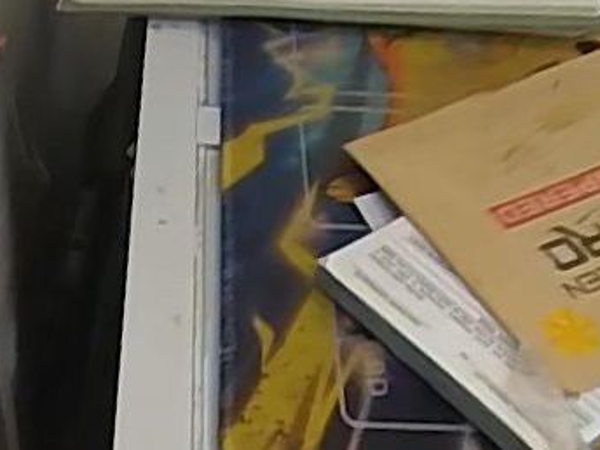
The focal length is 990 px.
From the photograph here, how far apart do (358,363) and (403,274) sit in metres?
0.039

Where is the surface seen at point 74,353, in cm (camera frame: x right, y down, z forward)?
(-28.4, 16.1, 122.4)

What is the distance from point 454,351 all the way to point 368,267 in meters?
0.045

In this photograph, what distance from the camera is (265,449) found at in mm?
321

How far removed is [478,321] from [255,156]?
0.404ft

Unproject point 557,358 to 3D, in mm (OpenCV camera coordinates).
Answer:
(87, 46, 350)

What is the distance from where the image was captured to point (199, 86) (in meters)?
0.453

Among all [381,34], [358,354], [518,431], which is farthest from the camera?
[381,34]

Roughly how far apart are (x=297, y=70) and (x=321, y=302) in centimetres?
14.4

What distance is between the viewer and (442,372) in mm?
338

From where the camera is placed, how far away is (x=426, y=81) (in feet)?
1.553

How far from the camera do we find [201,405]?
1.097 feet

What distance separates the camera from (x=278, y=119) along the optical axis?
0.443 m

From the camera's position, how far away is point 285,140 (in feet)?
1.419

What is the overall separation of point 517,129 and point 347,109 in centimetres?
7.3

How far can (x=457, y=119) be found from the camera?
44.2 centimetres

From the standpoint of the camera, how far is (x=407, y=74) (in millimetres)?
477

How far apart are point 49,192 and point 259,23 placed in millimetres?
696

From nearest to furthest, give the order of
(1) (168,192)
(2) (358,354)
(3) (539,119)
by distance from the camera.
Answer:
(2) (358,354)
(1) (168,192)
(3) (539,119)

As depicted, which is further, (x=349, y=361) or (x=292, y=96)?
(x=292, y=96)

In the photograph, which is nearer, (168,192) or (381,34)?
(168,192)

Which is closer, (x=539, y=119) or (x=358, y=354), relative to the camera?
(x=358, y=354)

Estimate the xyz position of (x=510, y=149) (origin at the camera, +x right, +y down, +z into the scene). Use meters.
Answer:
(0.087, -0.032, 0.428)
